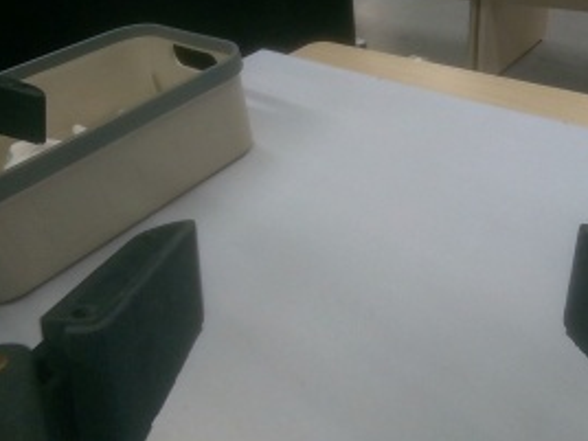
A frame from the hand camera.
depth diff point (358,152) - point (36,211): 3.3 inches
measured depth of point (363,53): 24.6 inches
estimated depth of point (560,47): 75.7 inches
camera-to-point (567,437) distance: 7.9 inches
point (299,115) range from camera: 18.8 inches
